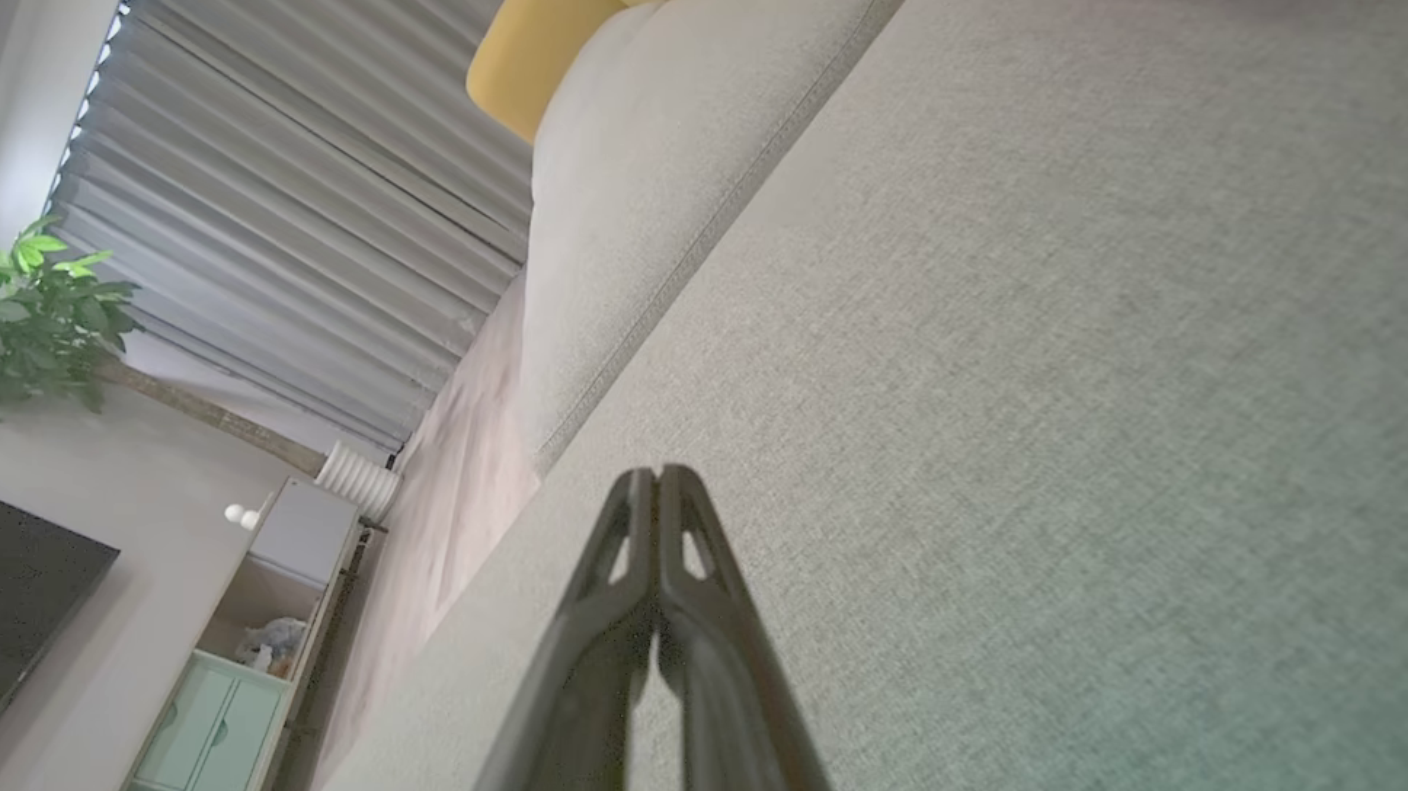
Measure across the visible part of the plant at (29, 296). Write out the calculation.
Physical size ~ 68.7 cm
Endpoints: (22, 232), (41, 401)
Size in the image = sqrt((41 - 22)**2 + (401 - 232)**2) = 170 px
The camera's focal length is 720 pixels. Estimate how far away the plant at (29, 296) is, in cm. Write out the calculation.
Depth = focal length * physical size / size in the image = 720 * 68.7 / 170 = 291.0 cm
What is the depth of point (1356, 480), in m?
0.11
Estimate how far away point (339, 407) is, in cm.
400.6
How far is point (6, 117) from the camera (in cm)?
310.8
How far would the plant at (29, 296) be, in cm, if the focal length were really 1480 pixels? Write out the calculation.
Depth = focal length * physical size / size in the image = 1480 * 68.7 / 170 = 598.1 cm
